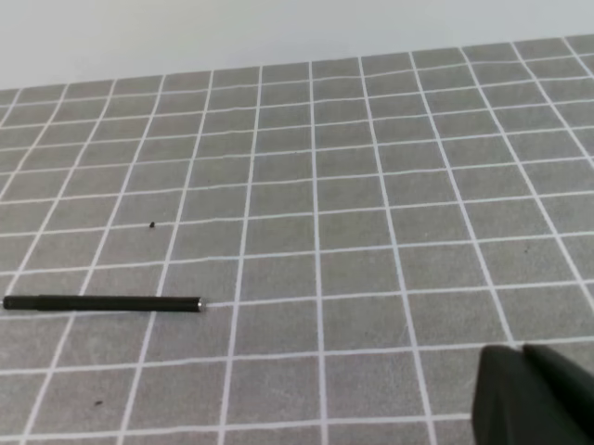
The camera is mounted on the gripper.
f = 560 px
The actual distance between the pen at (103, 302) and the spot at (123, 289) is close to 1.5 centimeters.
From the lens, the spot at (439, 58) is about 57.0 centimeters away.
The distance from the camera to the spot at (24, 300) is 35.1 centimeters.
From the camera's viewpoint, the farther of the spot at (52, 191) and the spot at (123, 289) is the spot at (52, 191).
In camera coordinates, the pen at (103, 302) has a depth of 34.7 centimeters.
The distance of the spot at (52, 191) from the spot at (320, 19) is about 30.2 centimeters.
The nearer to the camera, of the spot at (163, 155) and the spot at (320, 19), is the spot at (163, 155).
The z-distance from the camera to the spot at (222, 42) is 56.0 centimeters.
